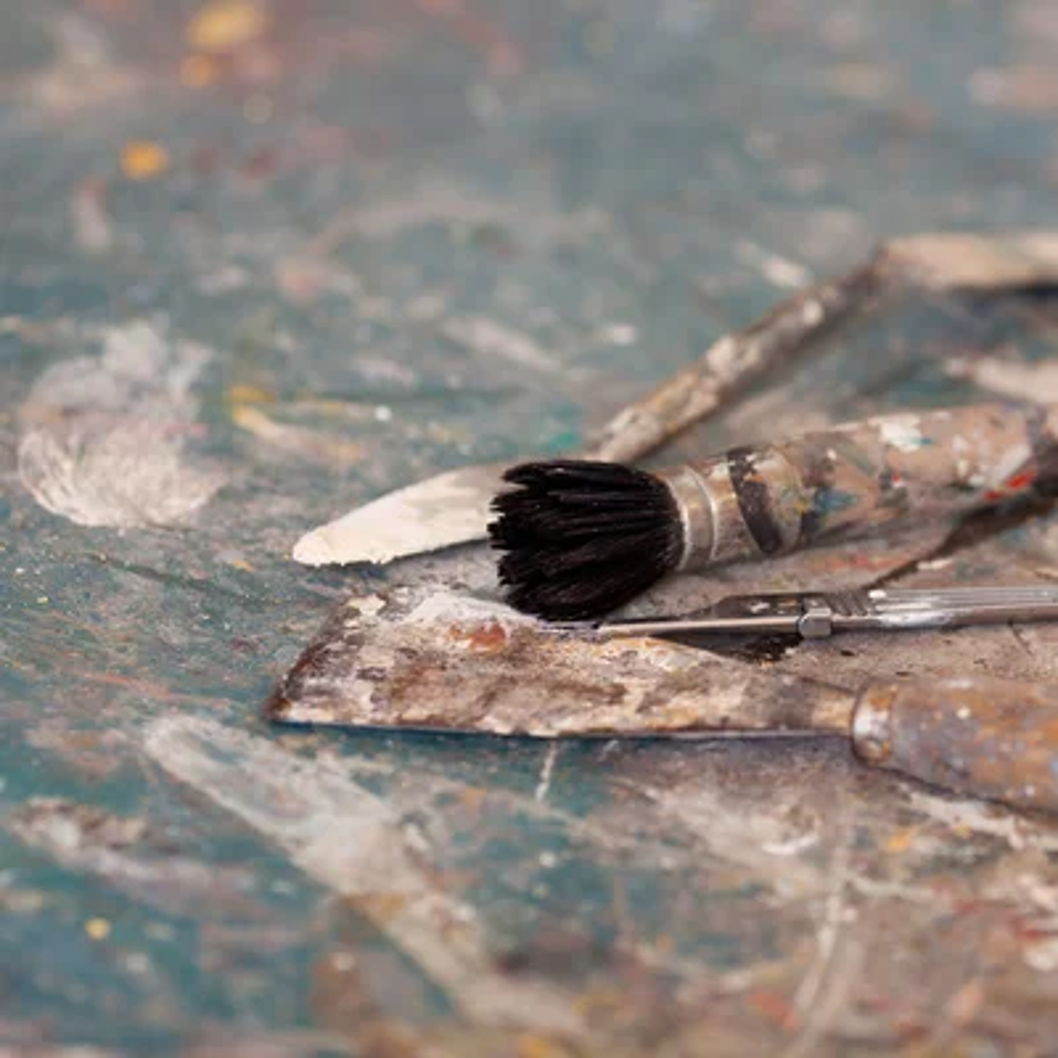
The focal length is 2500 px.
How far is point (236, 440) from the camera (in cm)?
58.2
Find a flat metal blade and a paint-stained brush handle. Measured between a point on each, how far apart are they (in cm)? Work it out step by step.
Flat metal blade: at (532, 678), depth ≈ 48.7 cm
Paint-stained brush handle: at (995, 453), depth ≈ 56.5 cm
Offset across the image ≈ 10.7 cm
Depth offset = 56.5 - 48.7 = 7.8 cm
Straight-line distance = √(offset across the image² + depth offset²) = √(10.7² + 7.8²) = 13.2 cm
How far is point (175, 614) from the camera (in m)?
0.517
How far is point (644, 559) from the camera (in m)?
0.515
